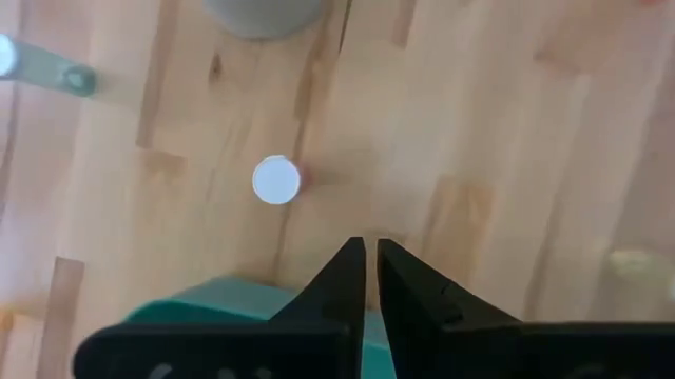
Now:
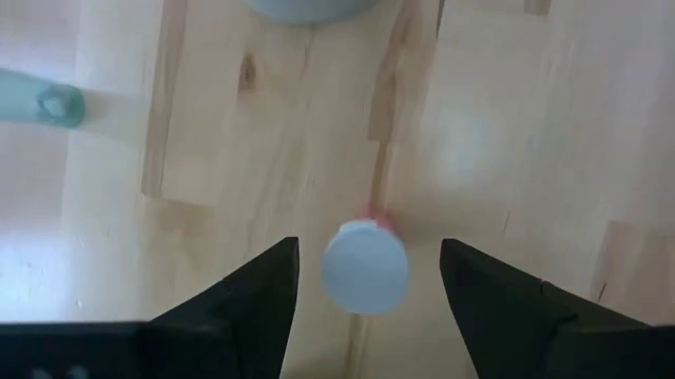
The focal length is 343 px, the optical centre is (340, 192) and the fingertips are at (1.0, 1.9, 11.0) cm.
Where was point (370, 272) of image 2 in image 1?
[279, 182]
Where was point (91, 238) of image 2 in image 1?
[96, 176]
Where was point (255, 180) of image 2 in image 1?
[217, 141]
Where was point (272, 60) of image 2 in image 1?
[233, 61]
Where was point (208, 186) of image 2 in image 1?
[185, 144]
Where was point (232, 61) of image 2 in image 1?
[205, 58]
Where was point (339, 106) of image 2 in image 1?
[275, 96]
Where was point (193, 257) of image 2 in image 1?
[171, 193]
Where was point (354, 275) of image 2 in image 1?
[270, 184]
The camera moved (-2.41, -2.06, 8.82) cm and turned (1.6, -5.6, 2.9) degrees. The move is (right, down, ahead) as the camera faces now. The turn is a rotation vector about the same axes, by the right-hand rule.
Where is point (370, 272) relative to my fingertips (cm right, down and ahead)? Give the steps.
Match in image 1: (279, 182)
Lens distortion: small
Corrected for the turn = (279, 182) rotated by (-1.6, 5.6, -2.9) degrees = (313, 194)
Disparity in y = 194 - 272 = -78 px
Pixels from centre = 194 - 192 = 2 px
Depth = (focal length · move down - pixels from centre · move ahead) / disparity = (343 · (-2.06) - 2 · 8.82) / (-78) = (-706.58 - 17.64) / (-78) = -724.22 / (-78) = 9.3 cm
Right of the camera = (x - centre x) · depth / focal length = (370 - 340) · 9.3 / 343 = 0.8 cm
Down from the camera = (y - centre y) · depth / focal length = (272 - 192) · 9.3 / 343 = 2.2 cm
Offset = (right, down, depth) - fingertips = (0.8, 2.2, 9.3) - (1.0, 1.9, 11.0) = (-0.2, 0.3, -1.7) cm
Between the fingers? yes
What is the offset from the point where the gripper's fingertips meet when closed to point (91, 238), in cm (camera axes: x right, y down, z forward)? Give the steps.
Match in image 1: (96, 176)
Lens distortion: small
Corrected for the turn = (96, 176) rotated by (-1.6, 5.6, -2.9) degrees = (143, 197)
Disparity in x = 143 - 91 = 52 px
Pixels from centre = 143 - 340 = -197 px
Depth = (focal length · move right - pixels from centre · move ahead) / disparity = (343 · (-2.41) - (-197) · 8.82) / 52 = (-826.63 - (-1737.54)) / 52 = 910.91 / 52 = 17.5 cm
Right of the camera ≈ -12.9 cm
Down from the camera ≈ 2.4 cm
Offset = (right, down, depth) - fingertips = (-12.9, 2.4, 17.5) - (1.0, 1.9, 11.0) = (-13.9, 0.5, 6.5) cm
Between the fingers? no
